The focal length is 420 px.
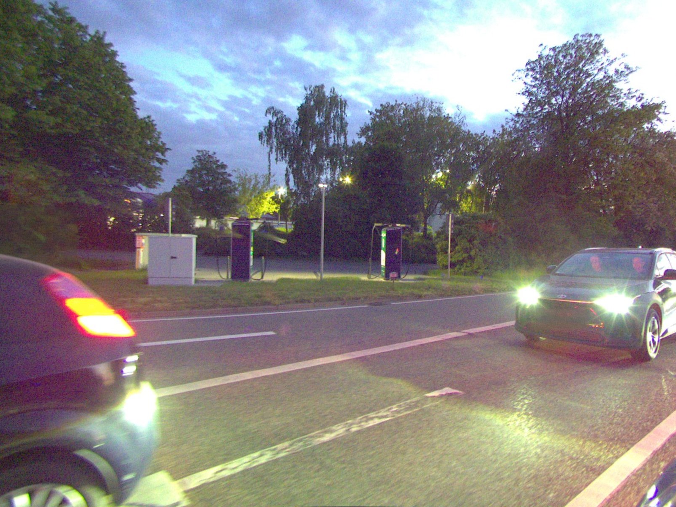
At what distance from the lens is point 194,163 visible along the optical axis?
46432 millimetres

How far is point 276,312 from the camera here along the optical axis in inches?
391

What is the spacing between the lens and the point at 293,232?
114ft

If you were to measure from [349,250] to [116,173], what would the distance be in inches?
726

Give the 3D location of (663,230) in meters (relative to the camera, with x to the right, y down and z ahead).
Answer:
(31.47, -2.16, 39.46)

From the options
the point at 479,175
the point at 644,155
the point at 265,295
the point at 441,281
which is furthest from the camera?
the point at 479,175

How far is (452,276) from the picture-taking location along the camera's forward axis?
2002 cm

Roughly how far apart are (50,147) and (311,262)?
17478mm

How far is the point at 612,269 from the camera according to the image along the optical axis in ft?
25.1

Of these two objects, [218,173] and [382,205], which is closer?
[382,205]

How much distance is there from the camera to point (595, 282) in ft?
20.4

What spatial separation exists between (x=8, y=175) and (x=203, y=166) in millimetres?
25987

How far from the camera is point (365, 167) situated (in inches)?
1417

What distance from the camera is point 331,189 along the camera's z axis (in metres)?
34.7

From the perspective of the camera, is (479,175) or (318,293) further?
(479,175)

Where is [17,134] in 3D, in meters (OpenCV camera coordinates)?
(-14.39, -5.14, 19.34)

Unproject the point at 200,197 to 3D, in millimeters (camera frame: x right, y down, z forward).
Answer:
(-14591, -5767, 45069)

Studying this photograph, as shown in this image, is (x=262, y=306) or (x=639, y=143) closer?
(x=262, y=306)

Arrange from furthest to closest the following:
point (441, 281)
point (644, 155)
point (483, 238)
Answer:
point (644, 155)
point (483, 238)
point (441, 281)

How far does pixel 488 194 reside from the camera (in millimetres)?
53761

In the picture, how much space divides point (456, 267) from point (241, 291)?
537 inches

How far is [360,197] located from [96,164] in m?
20.1

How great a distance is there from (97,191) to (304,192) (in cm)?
1546
